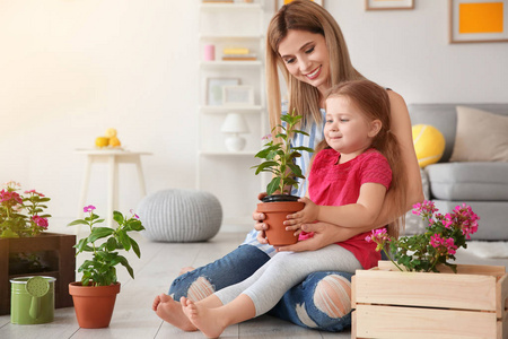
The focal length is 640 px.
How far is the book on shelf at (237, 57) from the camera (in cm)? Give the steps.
Edges: (222, 57), (256, 57)
Actual size ≈ 26.8 cm
Apparent size = 256 − 222 = 34 px
Distance = focal length × actual size ÷ apparent size = 640 × 26.8 ÷ 34 = 504.5 cm
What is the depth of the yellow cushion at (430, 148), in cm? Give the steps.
Edges: (423, 124), (423, 168)
Actual size ≈ 29.3 cm
Apparent size = 168 − 124 = 44 px
Distance = focal length × actual size ÷ apparent size = 640 × 29.3 ÷ 44 = 426.2 cm
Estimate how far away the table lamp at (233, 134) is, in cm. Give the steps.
Edges: (234, 112), (234, 152)
Actual size ≈ 30.0 cm
Apparent size = 152 − 112 = 40 px
Distance = focal length × actual size ÷ apparent size = 640 × 30.0 ÷ 40 = 480.0 cm
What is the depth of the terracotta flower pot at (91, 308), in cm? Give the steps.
Edges: (68, 290), (120, 290)
Actual size ≈ 13.8 cm
Apparent size = 120 − 68 = 52 px
Distance = focal length × actual size ÷ apparent size = 640 × 13.8 ÷ 52 = 169.8 cm
